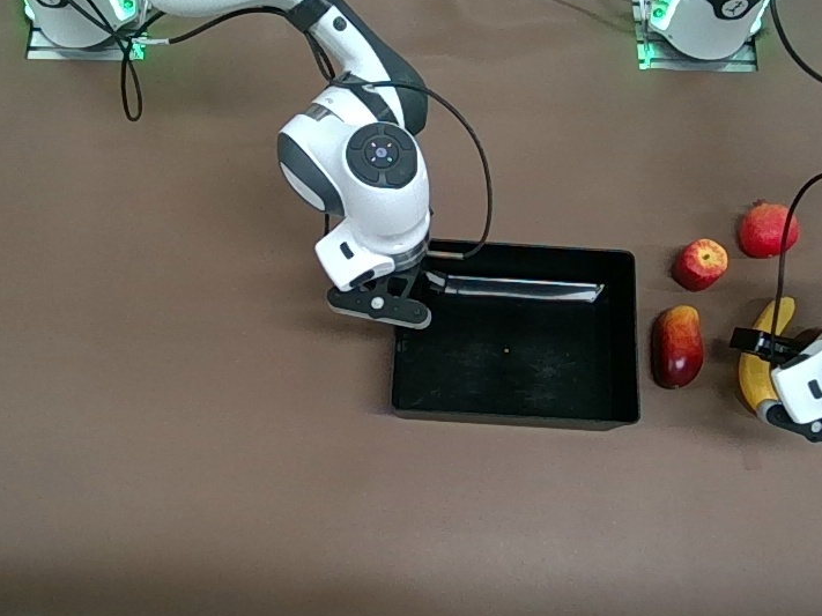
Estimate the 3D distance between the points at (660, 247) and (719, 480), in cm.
35.1
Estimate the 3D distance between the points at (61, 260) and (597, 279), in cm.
80.6
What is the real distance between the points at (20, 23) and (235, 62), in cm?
37.6
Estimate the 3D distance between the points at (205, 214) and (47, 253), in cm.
24.2
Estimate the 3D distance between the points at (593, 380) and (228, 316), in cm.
54.0
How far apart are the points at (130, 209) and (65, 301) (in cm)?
17.0
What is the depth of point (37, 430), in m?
1.056
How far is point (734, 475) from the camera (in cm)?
103.9
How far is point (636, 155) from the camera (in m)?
1.198
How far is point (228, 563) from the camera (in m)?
1.003
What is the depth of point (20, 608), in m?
0.981
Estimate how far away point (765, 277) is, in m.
1.133
